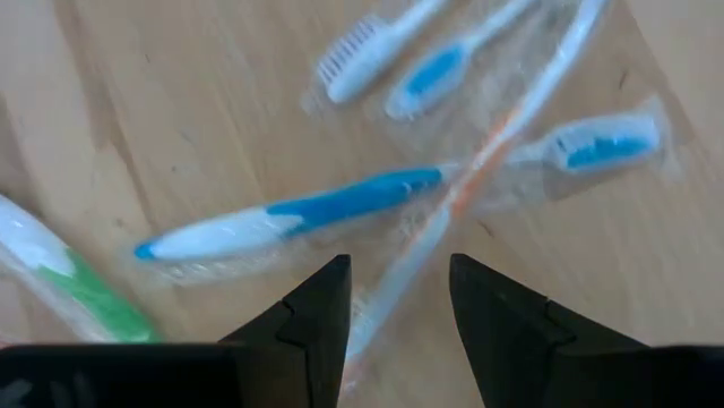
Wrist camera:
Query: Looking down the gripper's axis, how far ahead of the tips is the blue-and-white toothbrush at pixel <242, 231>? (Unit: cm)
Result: 2.3 centimeters
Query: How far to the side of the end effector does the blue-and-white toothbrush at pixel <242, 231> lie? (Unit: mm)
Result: left by 54 millimeters
